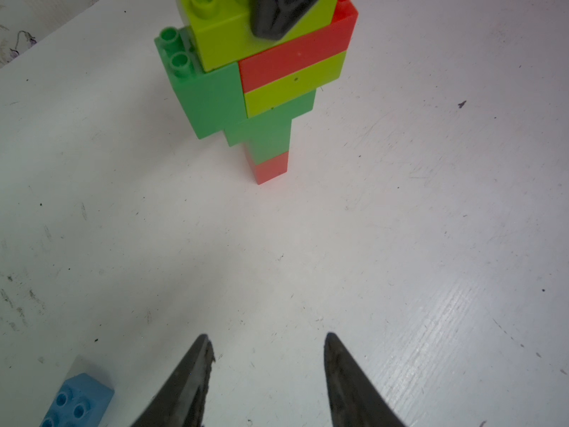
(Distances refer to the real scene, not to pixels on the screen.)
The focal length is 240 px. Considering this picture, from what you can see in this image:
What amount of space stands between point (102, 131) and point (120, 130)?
20mm

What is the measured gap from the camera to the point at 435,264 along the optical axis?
22.1 cm

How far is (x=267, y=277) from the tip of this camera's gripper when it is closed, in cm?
11.7

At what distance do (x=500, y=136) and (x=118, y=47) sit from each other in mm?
442

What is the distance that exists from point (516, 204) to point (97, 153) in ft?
1.371

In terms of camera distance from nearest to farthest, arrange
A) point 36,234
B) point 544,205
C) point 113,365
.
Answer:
point 113,365 < point 36,234 < point 544,205

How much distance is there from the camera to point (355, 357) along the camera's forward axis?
198 mm

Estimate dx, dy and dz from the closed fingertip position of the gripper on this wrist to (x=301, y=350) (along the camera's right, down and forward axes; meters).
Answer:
(0.019, 0.055, 0.102)

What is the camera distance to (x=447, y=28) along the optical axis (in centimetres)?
29.9

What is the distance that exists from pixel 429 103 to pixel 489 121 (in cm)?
6.2

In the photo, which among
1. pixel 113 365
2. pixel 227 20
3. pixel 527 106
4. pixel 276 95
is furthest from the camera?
pixel 527 106

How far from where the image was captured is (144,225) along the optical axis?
0.725 feet

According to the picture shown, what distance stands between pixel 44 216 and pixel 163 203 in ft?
0.388

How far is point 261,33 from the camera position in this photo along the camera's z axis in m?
0.084

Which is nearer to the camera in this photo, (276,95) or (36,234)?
(276,95)

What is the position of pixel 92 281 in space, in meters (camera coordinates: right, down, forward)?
(-0.173, 0.058, 0.206)

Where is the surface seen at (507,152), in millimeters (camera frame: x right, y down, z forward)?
(221, -57, 254)

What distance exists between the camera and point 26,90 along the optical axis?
259mm

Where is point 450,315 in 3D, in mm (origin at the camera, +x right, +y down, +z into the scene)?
(137, 79, 210)

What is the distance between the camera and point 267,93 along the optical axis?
0.115 metres

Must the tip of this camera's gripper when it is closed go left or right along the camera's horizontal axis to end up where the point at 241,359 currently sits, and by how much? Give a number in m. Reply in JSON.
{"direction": "left", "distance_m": 0.029}

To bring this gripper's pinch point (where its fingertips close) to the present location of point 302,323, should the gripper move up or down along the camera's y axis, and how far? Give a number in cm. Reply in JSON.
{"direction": "down", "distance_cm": 3.7}

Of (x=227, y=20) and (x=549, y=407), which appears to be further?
(x=549, y=407)

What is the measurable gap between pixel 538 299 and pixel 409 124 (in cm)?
18.0

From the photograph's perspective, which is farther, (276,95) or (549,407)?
(549,407)

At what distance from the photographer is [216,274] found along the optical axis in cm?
21.1

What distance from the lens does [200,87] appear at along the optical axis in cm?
9.5
